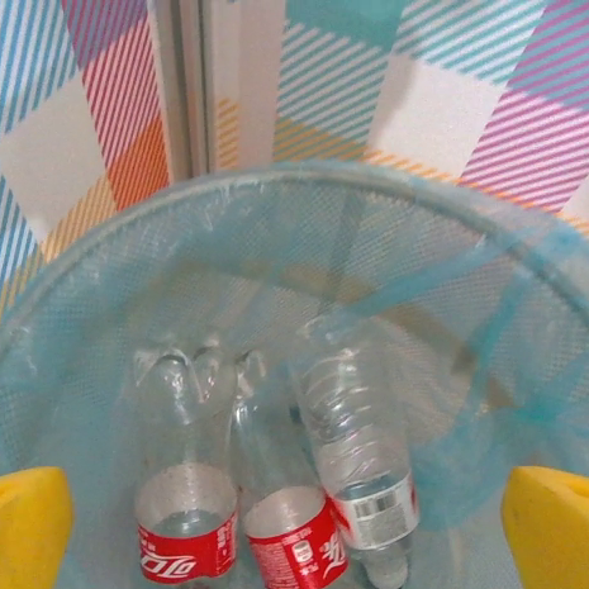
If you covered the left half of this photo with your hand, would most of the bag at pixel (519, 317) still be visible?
yes
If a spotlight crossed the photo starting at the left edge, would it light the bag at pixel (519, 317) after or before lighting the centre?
after
